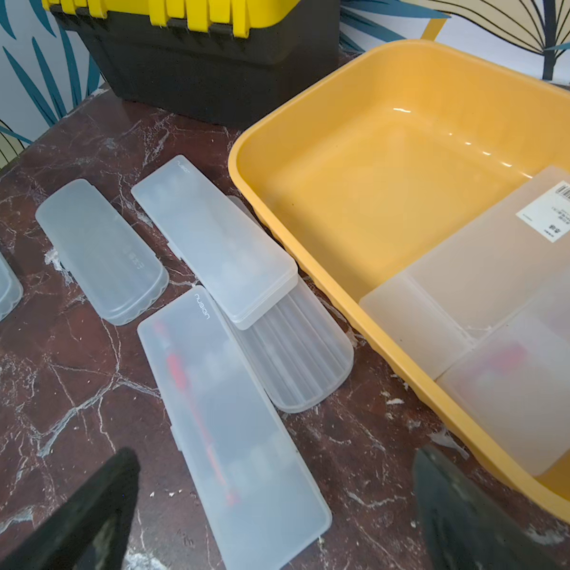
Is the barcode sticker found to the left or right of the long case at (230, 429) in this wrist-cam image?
Right.
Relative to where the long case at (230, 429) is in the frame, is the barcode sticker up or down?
Up.
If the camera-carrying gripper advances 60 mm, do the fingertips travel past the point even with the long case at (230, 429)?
Nope.
